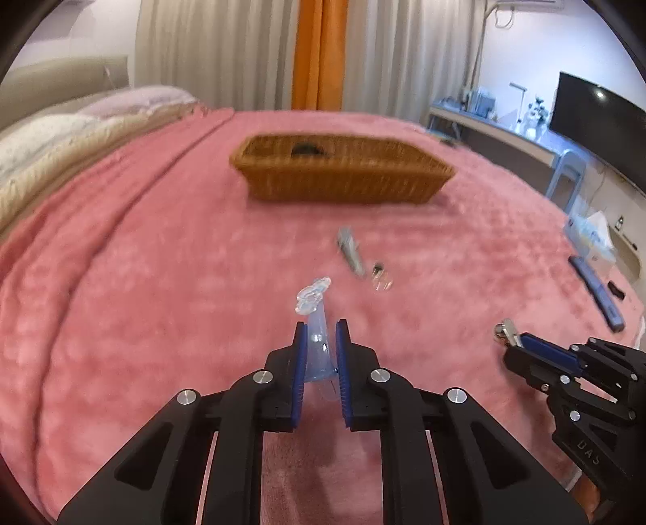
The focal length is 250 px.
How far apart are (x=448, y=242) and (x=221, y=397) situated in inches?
10.32

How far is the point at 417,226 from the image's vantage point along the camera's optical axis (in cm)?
27.2

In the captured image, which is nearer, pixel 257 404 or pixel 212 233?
pixel 257 404

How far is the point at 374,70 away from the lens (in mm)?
1572

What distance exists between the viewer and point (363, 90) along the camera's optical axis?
5.535ft

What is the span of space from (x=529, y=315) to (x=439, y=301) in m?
0.103

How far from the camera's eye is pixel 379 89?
1.691 m

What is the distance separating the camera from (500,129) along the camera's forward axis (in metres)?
1.117

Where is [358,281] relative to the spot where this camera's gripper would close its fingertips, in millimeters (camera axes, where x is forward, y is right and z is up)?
(66, 29, 24)

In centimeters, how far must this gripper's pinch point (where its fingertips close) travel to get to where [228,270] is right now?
10.6

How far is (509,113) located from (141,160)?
8.227ft

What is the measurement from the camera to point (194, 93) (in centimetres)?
143.5

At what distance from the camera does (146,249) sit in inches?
8.06

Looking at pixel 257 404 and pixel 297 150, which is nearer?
pixel 257 404

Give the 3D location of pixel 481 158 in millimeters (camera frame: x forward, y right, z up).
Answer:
(811, 663, 459)

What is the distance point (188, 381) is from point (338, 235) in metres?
0.186

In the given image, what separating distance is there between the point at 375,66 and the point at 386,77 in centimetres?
14.7

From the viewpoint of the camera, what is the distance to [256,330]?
0.153 metres

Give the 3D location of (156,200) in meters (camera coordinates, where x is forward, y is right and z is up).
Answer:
(0.287, -0.236, 0.095)

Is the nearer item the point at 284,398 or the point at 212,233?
the point at 284,398

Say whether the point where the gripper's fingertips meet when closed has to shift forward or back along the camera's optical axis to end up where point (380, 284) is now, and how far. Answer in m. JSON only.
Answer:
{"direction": "forward", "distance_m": 0.064}

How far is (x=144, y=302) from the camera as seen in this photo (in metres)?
0.156

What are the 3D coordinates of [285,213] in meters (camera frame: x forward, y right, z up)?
(0.274, -0.042, 0.062)

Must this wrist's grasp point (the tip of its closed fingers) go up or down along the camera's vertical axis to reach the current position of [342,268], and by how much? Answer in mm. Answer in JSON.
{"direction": "up", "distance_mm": 34}

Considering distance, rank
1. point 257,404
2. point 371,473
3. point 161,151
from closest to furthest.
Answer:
point 257,404
point 371,473
point 161,151

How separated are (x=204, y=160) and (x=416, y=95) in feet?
7.110

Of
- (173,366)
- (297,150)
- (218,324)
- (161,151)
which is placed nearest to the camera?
(173,366)
